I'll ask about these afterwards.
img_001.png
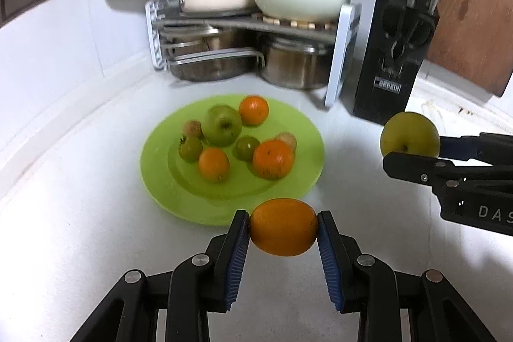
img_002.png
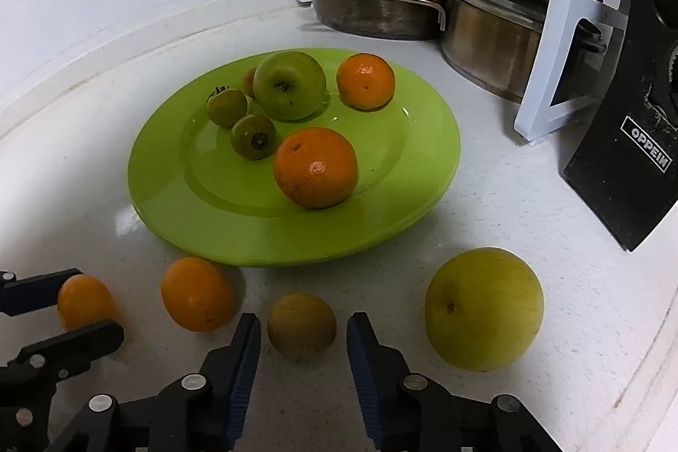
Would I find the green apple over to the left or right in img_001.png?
right
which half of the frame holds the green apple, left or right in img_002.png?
right
